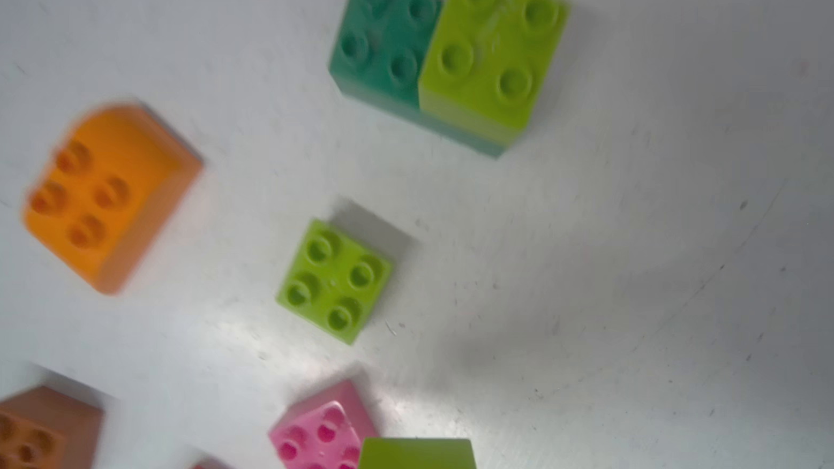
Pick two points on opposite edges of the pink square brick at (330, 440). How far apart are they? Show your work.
Physical span ≈ 3.5 cm
Edge pixels: (283, 463), (370, 421)
Span in pixels = √((370 − 283)² + (463 − 421)²) = 97 px
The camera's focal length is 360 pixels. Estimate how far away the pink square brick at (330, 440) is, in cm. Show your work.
Depth = focal length × physical span ÷ span in pixels = 360 × 3.5 ÷ 97 = 13.0 cm
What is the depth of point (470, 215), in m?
0.136
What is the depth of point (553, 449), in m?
0.149
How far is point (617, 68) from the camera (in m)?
0.127
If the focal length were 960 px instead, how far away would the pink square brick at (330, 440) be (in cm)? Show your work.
Depth = focal length × physical span ÷ span in pixels = 960 × 3.5 ÷ 97 = 34.6 cm
